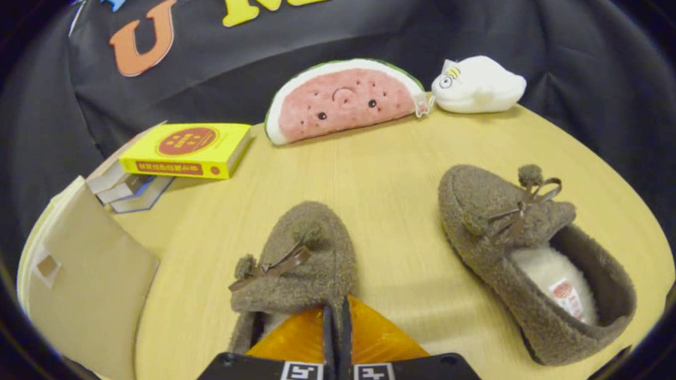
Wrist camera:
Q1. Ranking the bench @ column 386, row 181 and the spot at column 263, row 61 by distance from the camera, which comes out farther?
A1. the spot at column 263, row 61

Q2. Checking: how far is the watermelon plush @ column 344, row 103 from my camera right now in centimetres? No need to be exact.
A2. 40 cm

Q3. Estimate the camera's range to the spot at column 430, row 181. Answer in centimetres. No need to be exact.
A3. 29 cm

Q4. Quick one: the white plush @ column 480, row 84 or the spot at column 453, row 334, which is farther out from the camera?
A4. the white plush @ column 480, row 84

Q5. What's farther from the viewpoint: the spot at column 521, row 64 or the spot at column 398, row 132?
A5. the spot at column 521, row 64

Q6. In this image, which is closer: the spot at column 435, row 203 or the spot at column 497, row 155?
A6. the spot at column 435, row 203

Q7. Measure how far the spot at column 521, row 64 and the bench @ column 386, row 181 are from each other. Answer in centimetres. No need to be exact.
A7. 82 cm

